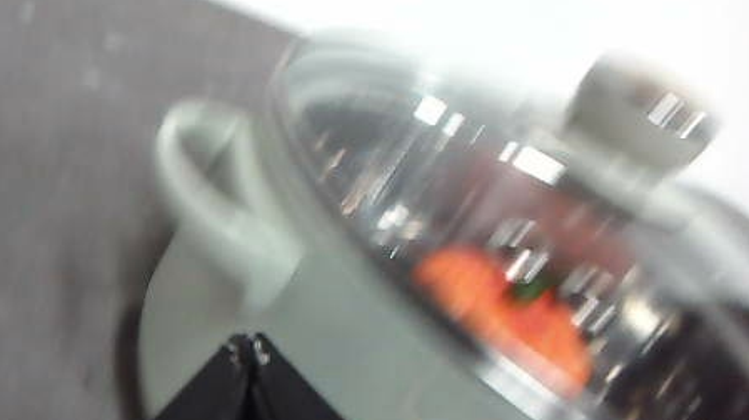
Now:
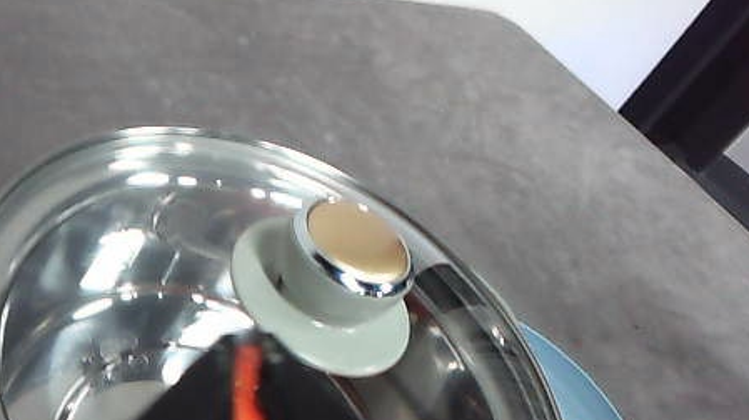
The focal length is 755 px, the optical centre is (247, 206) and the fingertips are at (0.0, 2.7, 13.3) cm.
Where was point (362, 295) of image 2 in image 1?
[666, 133]
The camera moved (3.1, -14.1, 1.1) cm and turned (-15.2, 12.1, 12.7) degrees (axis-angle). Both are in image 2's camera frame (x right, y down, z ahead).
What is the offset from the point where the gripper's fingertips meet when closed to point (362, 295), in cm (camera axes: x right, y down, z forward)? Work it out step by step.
In image 1: (666, 133)
Lens distortion: small
Corrected for the turn = (666, 133) rotated by (15.2, -12.1, -12.7) degrees = (453, -137)
Parallax in y = -137 - 295 = -432 px
Pixels from centre = -137 - 206 = -343 px
Depth = (focal length × move down - pixels from centre × move ahead) / parallax = (755 × (-14.1) - (-343) × 1.1) / (-432) = (-10645.5 - (-377.3)) / (-432) = -10268.2 / (-432) = 23.8 cm
Right of the camera = (x - centre x) × depth / focal length = (362 - 247) × 23.8 / 755 = 3.6 cm
Down from the camera = (y - centre y) × depth / focal length = (295 - 206) × 23.8 / 755 = 2.8 cm
From the fingertips = (right, down, depth) - fingertips = (3.6, 2.8, 23.8) - (0.0, 2.7, 13.3) = (3.6, 0.1, 10.5) cm
Would closing now pinch that exact spot? no
